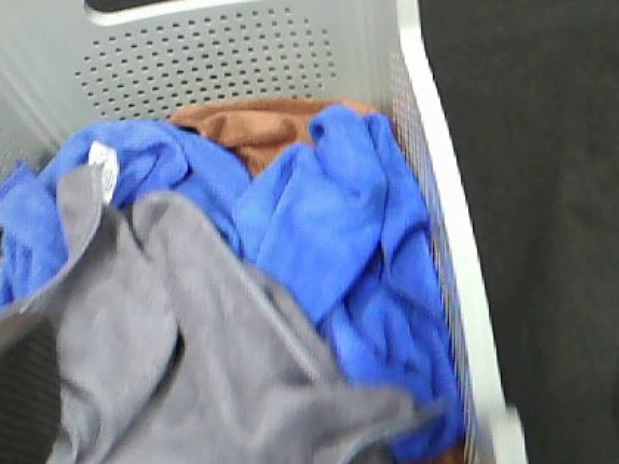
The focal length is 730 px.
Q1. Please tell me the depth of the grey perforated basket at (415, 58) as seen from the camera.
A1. About 36.5 cm.

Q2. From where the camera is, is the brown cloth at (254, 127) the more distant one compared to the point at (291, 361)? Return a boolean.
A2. True

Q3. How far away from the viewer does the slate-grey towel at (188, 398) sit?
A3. About 36.2 cm.

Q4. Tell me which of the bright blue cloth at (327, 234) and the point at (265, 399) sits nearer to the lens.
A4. The point at (265, 399).

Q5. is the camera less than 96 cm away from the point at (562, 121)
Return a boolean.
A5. True

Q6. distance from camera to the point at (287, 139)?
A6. About 50.3 cm.

